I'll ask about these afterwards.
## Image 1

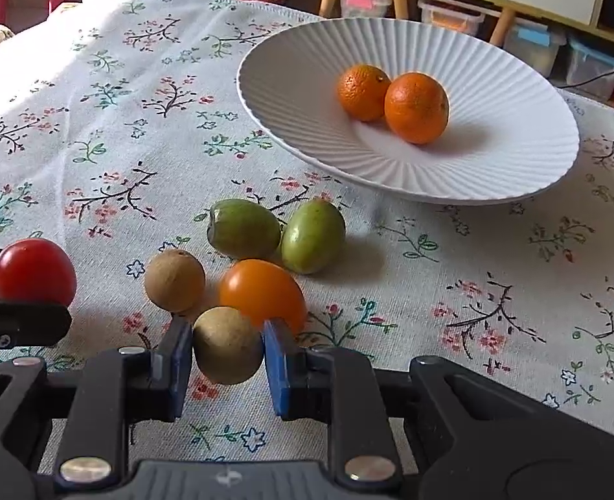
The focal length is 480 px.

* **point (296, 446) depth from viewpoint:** 164 mm.
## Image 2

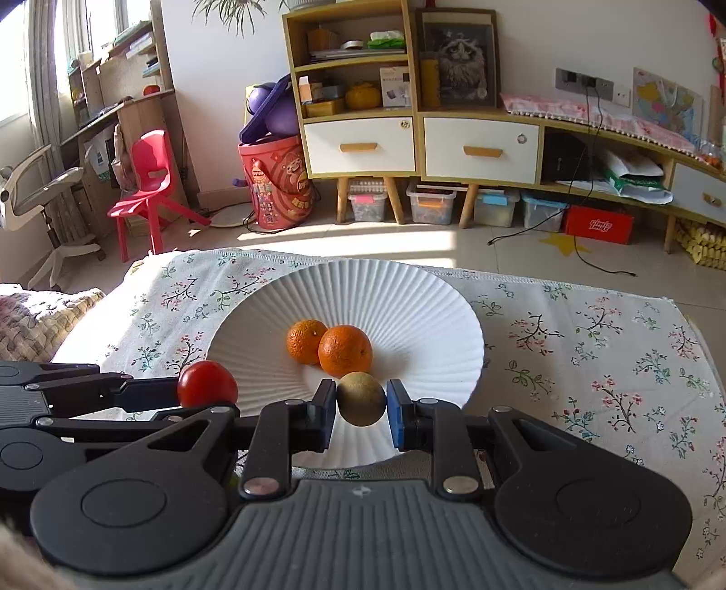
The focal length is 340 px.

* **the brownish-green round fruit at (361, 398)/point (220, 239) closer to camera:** The brownish-green round fruit at (361, 398).
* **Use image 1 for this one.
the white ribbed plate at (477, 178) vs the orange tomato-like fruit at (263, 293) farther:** The white ribbed plate.
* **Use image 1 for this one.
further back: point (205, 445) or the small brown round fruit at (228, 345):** Point (205, 445).
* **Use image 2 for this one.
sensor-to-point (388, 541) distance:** 43 mm.
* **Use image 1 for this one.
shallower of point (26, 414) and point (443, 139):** Point (26, 414).
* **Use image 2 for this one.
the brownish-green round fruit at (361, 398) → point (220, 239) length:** 1315 mm.
